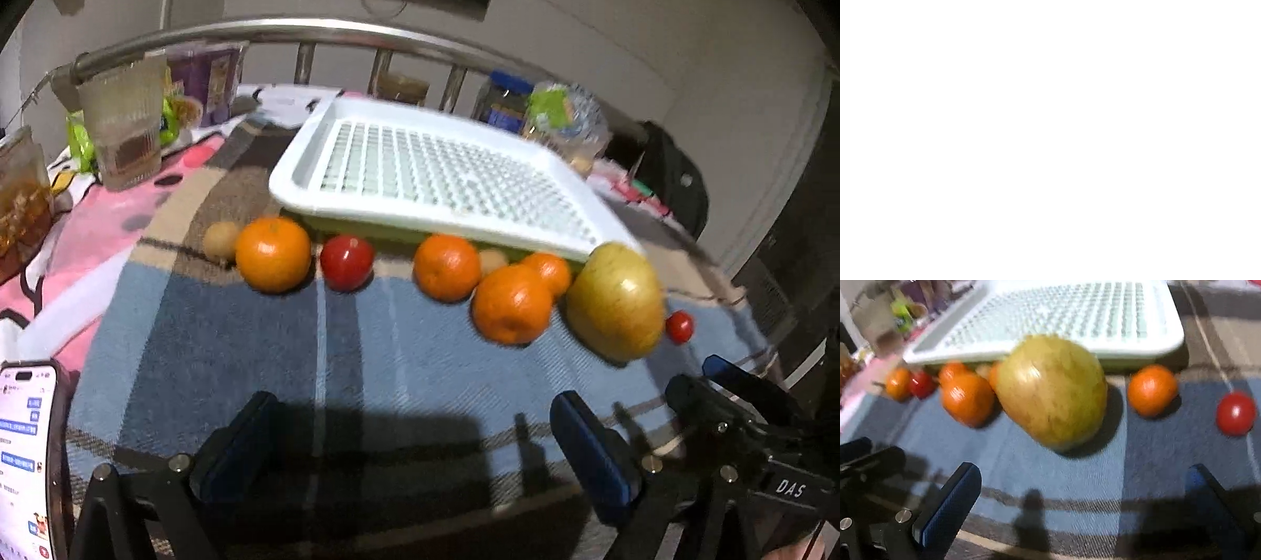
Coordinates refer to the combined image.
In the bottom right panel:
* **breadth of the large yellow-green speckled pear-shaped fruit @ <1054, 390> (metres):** 0.071
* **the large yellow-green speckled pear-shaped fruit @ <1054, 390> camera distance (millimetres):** 129
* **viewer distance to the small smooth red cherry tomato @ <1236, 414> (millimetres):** 138
